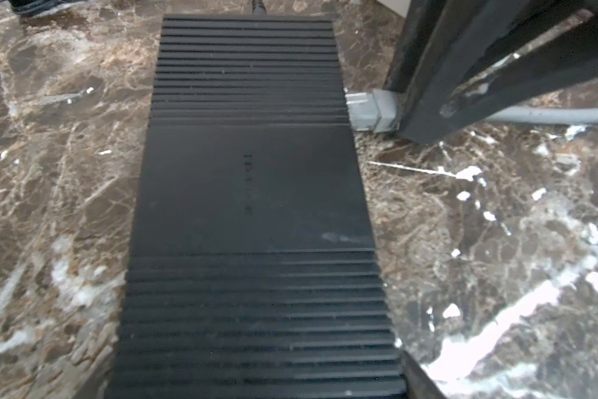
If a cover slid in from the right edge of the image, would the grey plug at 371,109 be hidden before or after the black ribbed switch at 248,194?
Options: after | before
before
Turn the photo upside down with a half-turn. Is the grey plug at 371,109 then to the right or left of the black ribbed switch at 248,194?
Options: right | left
left
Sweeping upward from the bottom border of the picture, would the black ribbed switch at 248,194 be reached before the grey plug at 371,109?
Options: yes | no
yes
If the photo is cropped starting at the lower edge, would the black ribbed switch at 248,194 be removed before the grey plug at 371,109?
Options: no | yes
yes
